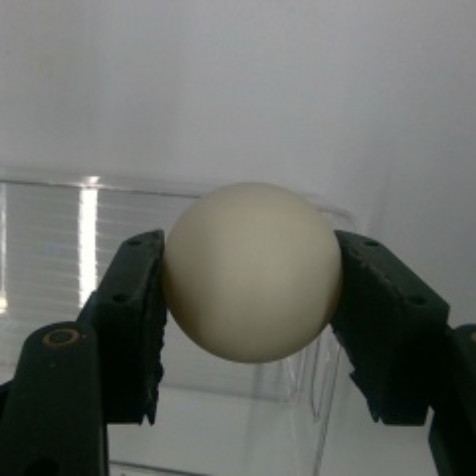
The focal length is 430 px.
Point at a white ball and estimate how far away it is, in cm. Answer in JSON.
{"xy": [252, 270], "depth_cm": 7.4}
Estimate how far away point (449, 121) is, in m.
0.26
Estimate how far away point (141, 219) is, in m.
0.29
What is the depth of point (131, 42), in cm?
26.3
